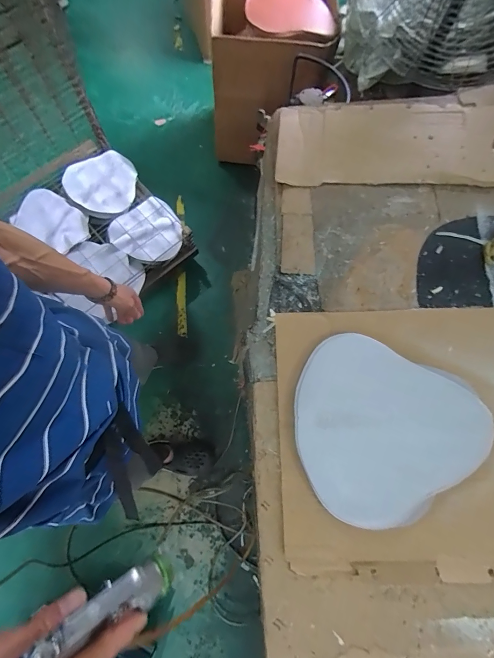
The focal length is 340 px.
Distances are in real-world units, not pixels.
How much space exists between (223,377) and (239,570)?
723mm

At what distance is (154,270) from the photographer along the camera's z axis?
4.726 feet

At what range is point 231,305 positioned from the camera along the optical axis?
5.132ft

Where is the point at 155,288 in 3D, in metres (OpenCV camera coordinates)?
(-0.437, -0.195, 1.613)

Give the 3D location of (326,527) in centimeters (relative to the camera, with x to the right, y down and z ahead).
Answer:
(14.5, 36.5, 61.6)

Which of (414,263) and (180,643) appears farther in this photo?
(180,643)

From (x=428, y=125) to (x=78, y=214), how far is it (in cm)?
135.7

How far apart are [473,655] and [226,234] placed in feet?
5.37

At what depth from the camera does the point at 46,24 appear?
1095mm

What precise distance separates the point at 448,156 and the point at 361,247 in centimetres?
32.3

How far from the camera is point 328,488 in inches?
24.16

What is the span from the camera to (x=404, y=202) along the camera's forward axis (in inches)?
32.60

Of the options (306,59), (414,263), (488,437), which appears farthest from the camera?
(306,59)

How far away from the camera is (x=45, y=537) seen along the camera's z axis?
1.30 meters

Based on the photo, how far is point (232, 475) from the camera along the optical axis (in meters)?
1.33

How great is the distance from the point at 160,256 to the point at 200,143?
34.56 inches

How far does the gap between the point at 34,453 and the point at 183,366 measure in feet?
3.69

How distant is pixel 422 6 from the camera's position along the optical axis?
95.7 centimetres

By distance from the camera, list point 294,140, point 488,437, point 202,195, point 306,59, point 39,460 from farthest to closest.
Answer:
point 202,195 → point 306,59 → point 294,140 → point 488,437 → point 39,460

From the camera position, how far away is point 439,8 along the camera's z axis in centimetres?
94.0

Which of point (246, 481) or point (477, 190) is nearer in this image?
point (477, 190)

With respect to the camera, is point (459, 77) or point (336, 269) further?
point (459, 77)

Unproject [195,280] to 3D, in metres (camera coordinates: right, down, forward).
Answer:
(-0.252, -0.236, 1.630)
